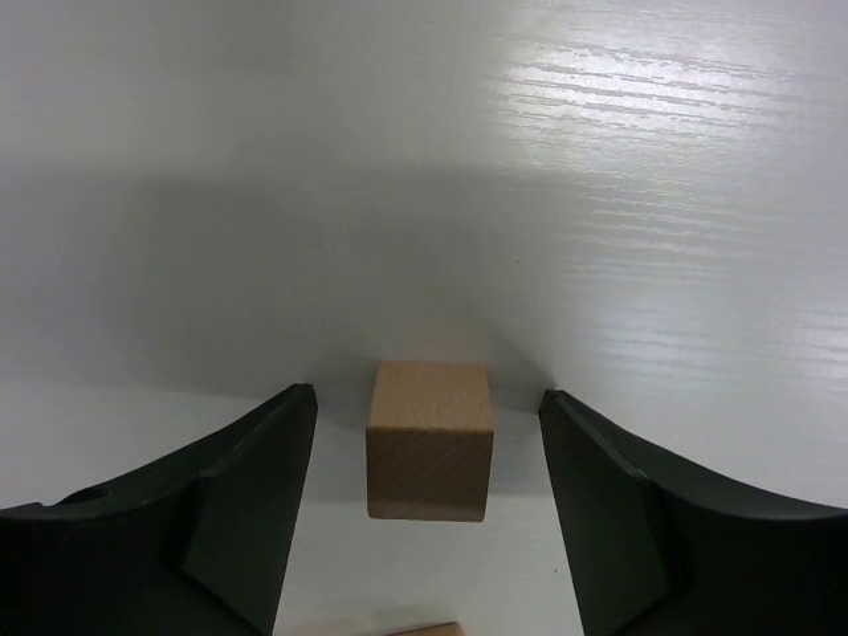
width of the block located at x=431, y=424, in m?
0.029 meters

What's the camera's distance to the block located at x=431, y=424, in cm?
12.0 centimeters

